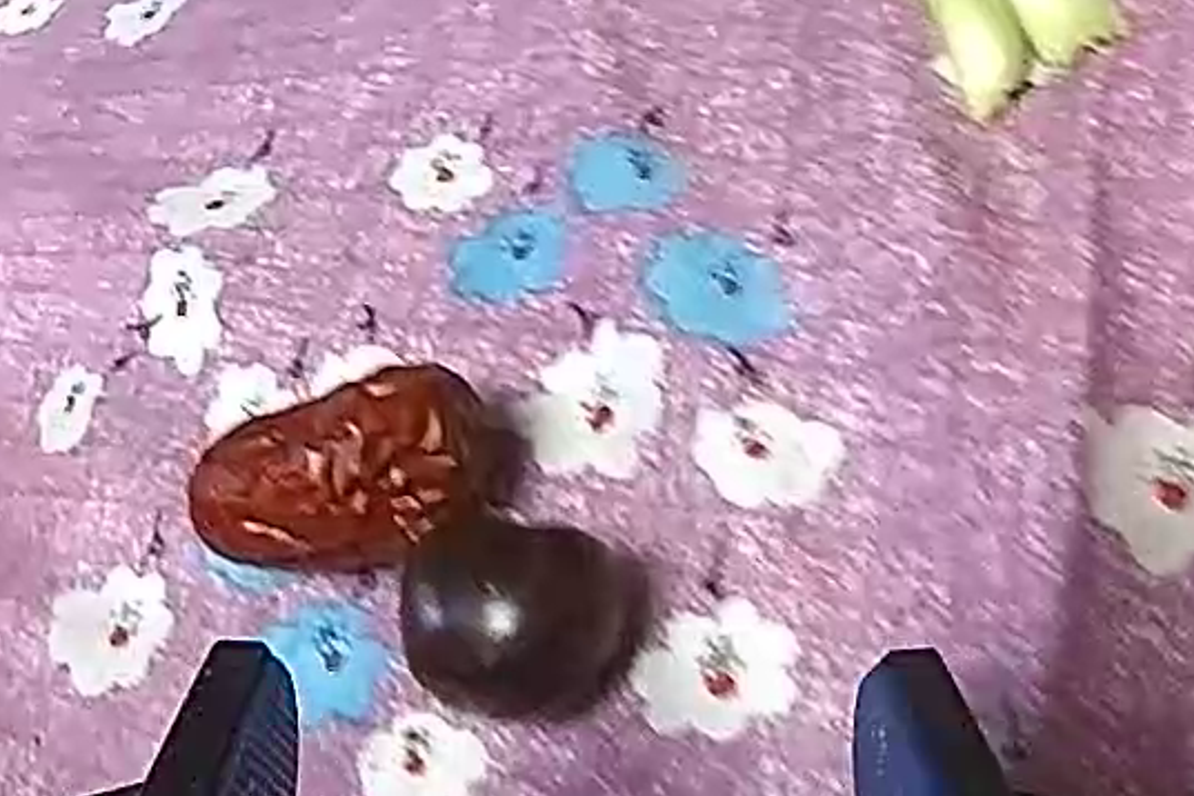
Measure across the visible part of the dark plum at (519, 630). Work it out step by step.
Real size ≈ 2.4 cm
Opposite edges: (501, 720), (541, 526)
Apparent size = √((541 - 501)² + (720 - 526)²) = 198 px
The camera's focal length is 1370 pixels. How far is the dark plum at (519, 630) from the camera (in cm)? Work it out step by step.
Depth = focal length · real size / apparent size = 1370 · 2.4 / 198 = 16.6 cm
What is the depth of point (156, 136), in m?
0.287
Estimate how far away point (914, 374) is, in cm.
17.1
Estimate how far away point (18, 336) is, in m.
0.262
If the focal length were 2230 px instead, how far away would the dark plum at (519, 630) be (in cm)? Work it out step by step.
Depth = focal length · real size / apparent size = 2230 · 2.4 / 198 = 27.0 cm
